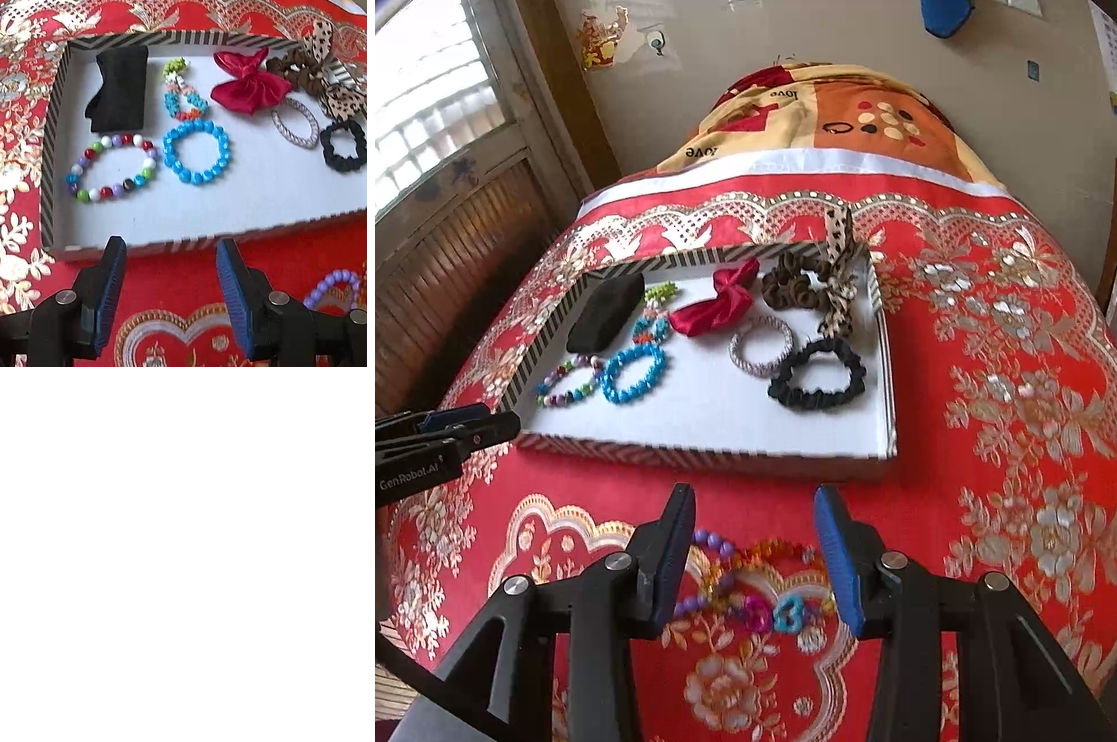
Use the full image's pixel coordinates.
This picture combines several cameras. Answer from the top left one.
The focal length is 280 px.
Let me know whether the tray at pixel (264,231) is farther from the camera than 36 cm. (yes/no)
No
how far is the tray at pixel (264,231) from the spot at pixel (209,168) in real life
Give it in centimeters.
7.9 cm
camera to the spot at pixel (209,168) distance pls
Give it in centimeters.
23.6 cm
